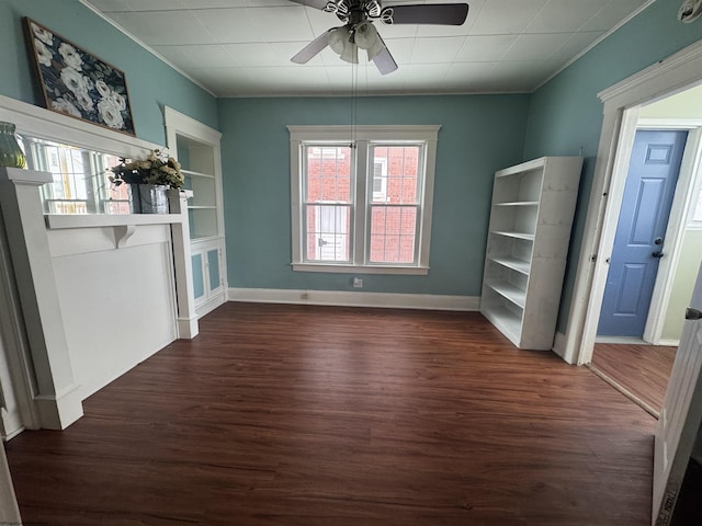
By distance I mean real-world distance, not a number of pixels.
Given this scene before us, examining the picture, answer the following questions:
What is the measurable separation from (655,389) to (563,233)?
1.35m

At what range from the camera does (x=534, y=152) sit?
3168 mm

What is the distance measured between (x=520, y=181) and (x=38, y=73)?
429 centimetres

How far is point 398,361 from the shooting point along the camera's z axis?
2.46 meters

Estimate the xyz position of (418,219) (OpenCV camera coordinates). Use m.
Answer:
(0.90, -0.58, 3.70)

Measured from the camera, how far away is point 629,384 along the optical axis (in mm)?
2186

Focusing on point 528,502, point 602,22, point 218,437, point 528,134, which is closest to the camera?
point 528,502

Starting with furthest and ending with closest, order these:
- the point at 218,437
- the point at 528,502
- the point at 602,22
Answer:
the point at 602,22 → the point at 218,437 → the point at 528,502

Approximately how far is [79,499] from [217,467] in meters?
0.56

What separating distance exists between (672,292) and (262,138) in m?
4.79

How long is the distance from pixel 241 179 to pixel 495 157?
327 centimetres

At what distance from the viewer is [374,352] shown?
8.54 ft

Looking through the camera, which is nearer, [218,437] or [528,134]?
[218,437]

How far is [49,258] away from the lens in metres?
1.55

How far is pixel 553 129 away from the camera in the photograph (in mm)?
2854

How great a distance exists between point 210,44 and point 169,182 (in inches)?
50.3

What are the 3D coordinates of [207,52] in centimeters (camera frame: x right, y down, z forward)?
(-133, -195, 257)

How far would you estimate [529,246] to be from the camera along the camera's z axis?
10.5 feet

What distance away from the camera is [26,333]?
5.01 feet

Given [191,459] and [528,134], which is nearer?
[191,459]

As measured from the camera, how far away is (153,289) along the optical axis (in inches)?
98.7

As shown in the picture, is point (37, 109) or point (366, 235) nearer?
point (37, 109)

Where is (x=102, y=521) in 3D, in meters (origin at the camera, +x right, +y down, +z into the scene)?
(-1.04, 1.08, 1.16)
